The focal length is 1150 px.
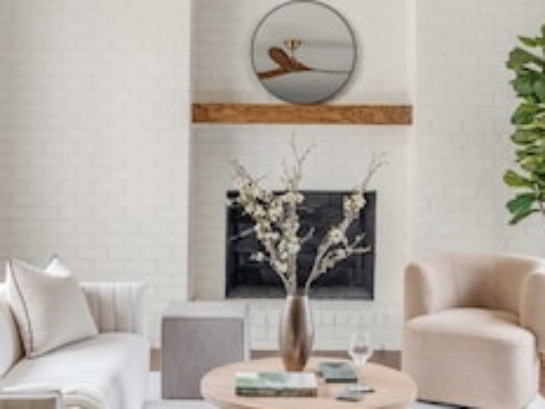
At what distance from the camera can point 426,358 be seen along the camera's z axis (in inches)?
223

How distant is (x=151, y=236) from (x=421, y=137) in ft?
5.85

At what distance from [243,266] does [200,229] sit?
366 millimetres

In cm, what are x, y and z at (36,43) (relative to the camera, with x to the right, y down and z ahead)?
(-144, -98, 719)

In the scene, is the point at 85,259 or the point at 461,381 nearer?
the point at 461,381

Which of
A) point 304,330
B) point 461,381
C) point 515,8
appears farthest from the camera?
point 515,8

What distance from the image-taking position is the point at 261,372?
15.1 feet

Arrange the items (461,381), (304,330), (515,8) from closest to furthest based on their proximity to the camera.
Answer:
(304,330), (461,381), (515,8)

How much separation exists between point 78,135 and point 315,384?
3.32 metres

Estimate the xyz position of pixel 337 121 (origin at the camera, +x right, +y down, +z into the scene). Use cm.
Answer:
(40, -52, 721)

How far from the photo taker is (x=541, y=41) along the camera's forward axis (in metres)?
6.63

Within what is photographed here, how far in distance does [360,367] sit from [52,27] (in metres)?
3.44

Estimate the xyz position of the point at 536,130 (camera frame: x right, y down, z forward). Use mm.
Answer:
(1522, -424, 6619)

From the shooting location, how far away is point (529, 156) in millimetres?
6666

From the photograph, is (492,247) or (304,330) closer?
(304,330)

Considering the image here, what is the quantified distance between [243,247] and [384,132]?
118 centimetres

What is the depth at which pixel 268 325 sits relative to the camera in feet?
24.0

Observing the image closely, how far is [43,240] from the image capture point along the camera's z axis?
721cm

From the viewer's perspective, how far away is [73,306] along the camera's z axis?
530 centimetres

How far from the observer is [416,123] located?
7.16 meters

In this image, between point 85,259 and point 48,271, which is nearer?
point 48,271

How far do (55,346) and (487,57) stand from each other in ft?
11.3

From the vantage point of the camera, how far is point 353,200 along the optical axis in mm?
5247
